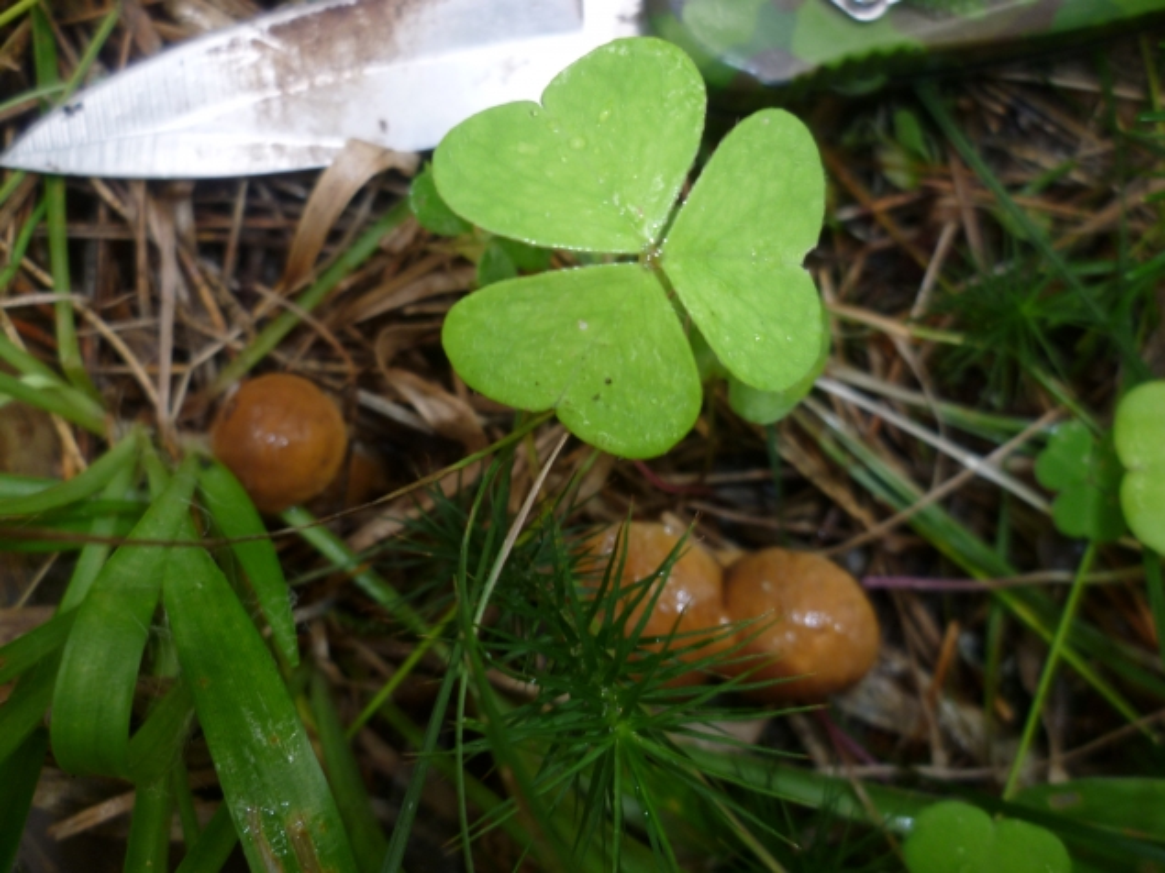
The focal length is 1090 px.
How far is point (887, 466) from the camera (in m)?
0.146
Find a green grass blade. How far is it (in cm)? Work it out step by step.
Pixel: (116, 640)
Edge pixels: (72, 769), (189, 457)
Size in pixels = √((189 - 72)² + (769 - 457)²) = 333 px
Actual size ≈ 3.2 cm
Depth = focal length · actual size / size in pixels = 1090 · 3.2 / 333 = 10.5 cm
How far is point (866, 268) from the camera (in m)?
0.154
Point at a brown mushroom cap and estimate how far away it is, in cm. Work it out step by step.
Pixel: (800, 624)
Edge pixels: (743, 558), (852, 683)
Size in pixels = √((852 - 743)² + (683 - 558)²) = 166 px
Actual size ≈ 1.9 cm
Depth = focal length · actual size / size in pixels = 1090 · 1.9 / 166 = 12.5 cm
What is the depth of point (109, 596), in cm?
10.9
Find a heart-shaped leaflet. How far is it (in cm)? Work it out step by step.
Pixel: (753, 250)
Edge pixels: (753, 386), (756, 114)
Size in pixels = √((756 - 753)² + (386 - 114)²) = 272 px
Actual size ≈ 2.8 cm
Depth = focal length · actual size / size in pixels = 1090 · 2.8 / 272 = 11.2 cm
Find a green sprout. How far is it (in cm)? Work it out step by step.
Pixel: (650, 248)
Edge pixels: (591, 54), (676, 442)
Size in pixels = √((676 - 591)² + (442 - 54)²) = 397 px
Actual size ≈ 4.0 cm
Depth = focal length · actual size / size in pixels = 1090 · 4.0 / 397 = 11.0 cm
